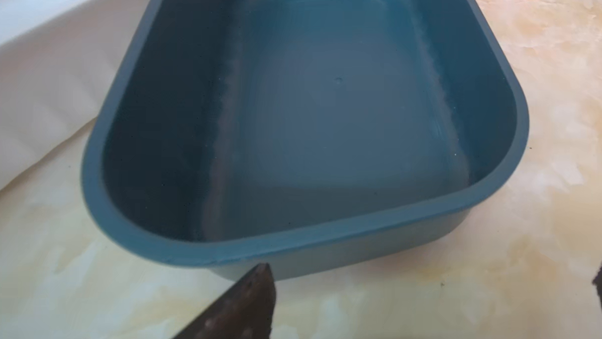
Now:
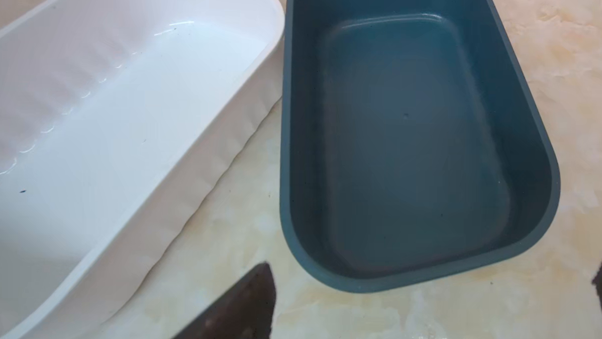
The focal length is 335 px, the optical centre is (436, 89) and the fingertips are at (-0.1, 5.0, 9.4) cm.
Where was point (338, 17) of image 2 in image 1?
out of view
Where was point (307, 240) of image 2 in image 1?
[137, 200]
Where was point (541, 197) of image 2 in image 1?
[502, 136]
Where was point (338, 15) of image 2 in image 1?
out of view
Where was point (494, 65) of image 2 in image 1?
[447, 12]
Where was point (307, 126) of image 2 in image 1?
[195, 77]
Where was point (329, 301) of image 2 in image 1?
[187, 317]
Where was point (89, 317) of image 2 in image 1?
out of view
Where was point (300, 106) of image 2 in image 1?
[180, 42]
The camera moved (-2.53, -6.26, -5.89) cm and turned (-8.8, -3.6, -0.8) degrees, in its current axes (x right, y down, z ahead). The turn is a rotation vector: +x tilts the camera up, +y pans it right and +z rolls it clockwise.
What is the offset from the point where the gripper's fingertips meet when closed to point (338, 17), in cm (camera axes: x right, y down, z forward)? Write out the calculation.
Match in image 1: out of view, so can't triangulate
Depth by eye ≈ 31.9 cm
Right of the camera ≈ -9.4 cm
Down from the camera ≈ -6.4 cm
From the fingertips = (right, down, depth) − fingertips = (-9.4, -6.4, 31.9) − (-0.1, 5.0, 9.4) = (-9.3, -11.4, 22.5) cm
If I closed now, would that point be between the fingertips? no
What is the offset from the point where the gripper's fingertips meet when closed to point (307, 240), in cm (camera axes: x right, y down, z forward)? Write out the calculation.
Match in image 1: (137, 200)
Lens distortion: small
Without the rotation = (137, 200) rotated by (8.8, 3.6, 0.8) degrees = (181, 138)
Shift in x = 181 − 307 = -126 px
Pixels from centre = 181 − 436 = -255 px
Depth = (focal length × move right − pixels from centre × move ahead) ÷ shift = (335 × (-2.53) − (-255) × (-5.89)) ÷ (-126) = (-847.55 − 1501.95) ÷ (-126) = -2349.5 ÷ (-126) = 18.6 cm
Right of the camera ≈ -7.2 cm
Down from the camera ≈ 7.9 cm
From the fingertips = (right, down, depth) − fingertips = (-7.2, 7.9, 18.6) − (-0.1, 5.0, 9.4) = (-7.1, 2.9, 9.2) cm
If I closed now, would that point be between the fingertips? no
